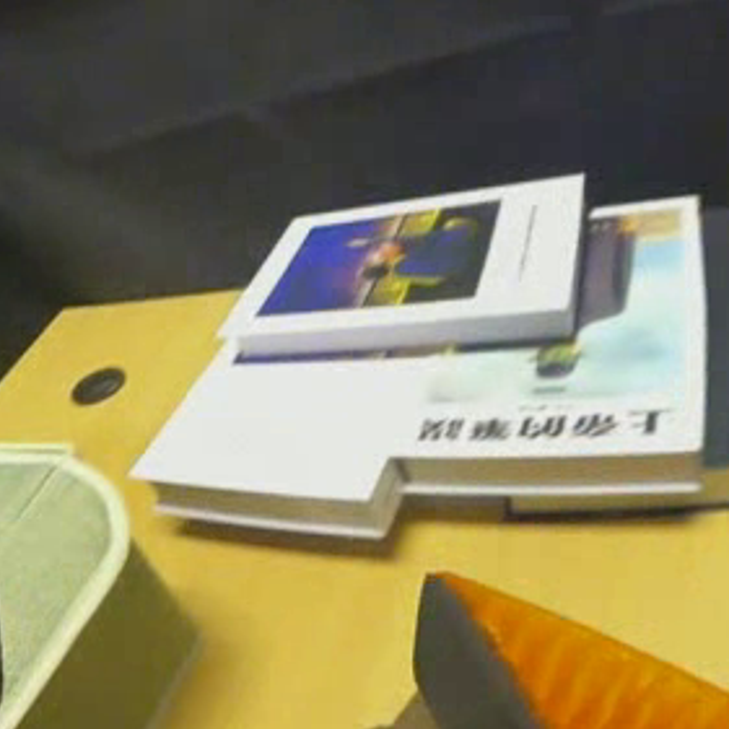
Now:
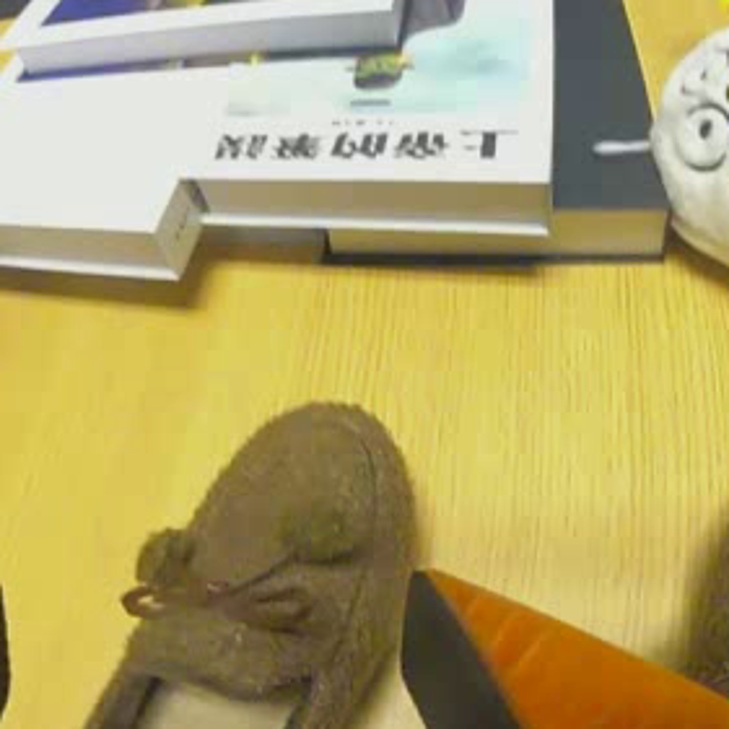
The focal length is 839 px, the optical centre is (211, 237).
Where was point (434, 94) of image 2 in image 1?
[605, 380]
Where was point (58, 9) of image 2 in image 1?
[270, 299]
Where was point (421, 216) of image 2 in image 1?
[592, 481]
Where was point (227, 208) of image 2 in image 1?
[426, 480]
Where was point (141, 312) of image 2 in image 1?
[345, 562]
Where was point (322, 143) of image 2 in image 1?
[511, 426]
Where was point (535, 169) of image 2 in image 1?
[689, 438]
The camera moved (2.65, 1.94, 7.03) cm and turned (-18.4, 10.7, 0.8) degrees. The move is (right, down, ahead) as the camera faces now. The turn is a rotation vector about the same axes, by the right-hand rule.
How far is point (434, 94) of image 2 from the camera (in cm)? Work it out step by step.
Match in image 1: (605, 380)
Lens distortion: too large to triangulate
Depth by eye ≈ 35.9 cm
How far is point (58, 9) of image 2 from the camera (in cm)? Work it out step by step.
Match in image 1: (270, 299)
Lens distortion: too large to triangulate
Depth by eye ≈ 47.5 cm
